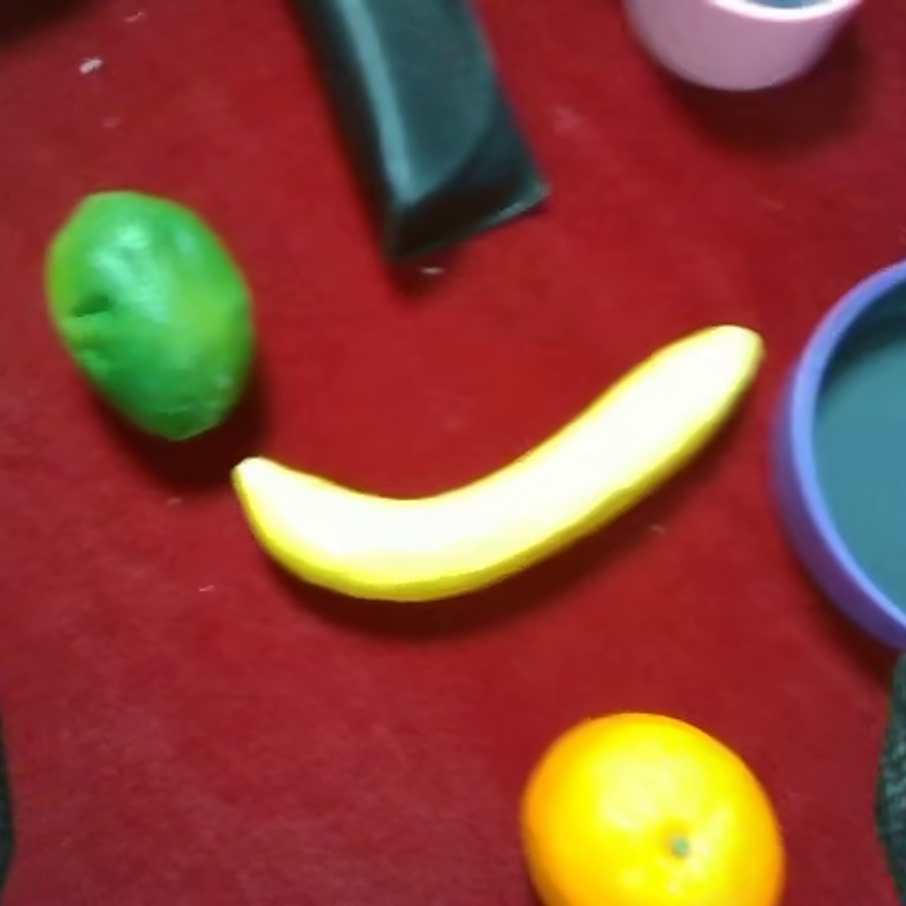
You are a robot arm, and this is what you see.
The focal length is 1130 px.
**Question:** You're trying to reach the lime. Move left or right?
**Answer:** With the gripper as reference, the lime sits to the left.

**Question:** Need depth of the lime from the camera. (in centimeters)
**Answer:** In camera coordinates, the lime has a depth of 35.9 cm.

